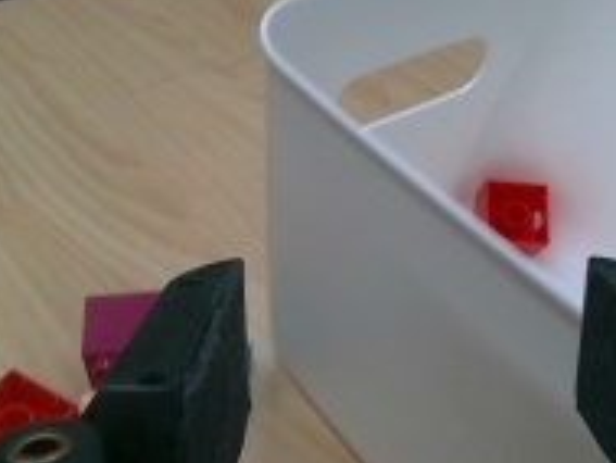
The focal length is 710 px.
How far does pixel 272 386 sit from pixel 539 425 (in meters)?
0.15

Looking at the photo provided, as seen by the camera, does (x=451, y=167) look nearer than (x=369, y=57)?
No

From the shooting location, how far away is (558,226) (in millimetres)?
351

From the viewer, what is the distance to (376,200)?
176 millimetres

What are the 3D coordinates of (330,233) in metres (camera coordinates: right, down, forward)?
(0.007, 0.001, 0.204)

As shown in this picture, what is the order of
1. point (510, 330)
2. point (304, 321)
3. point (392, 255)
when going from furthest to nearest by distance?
point (304, 321)
point (392, 255)
point (510, 330)

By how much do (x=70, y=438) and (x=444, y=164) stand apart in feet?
0.91

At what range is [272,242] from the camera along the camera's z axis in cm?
24.4

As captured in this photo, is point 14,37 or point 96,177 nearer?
point 96,177

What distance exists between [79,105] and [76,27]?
0.317ft

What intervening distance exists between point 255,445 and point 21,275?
5.51 inches

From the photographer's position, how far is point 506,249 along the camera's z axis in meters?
0.14

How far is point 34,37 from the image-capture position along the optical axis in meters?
0.49

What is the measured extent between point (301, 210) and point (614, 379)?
137 millimetres

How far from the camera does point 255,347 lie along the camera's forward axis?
30.8 centimetres

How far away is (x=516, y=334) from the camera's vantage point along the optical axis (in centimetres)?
15.1

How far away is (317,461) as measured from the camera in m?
0.27

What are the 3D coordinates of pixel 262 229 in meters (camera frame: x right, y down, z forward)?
(-0.022, 0.000, 0.363)

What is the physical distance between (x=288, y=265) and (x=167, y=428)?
0.17m

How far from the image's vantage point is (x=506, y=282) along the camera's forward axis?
146 millimetres

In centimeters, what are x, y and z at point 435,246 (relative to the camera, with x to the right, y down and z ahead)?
(3.0, 0.3, 16.3)

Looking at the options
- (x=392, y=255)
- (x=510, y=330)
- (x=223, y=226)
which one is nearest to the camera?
(x=510, y=330)
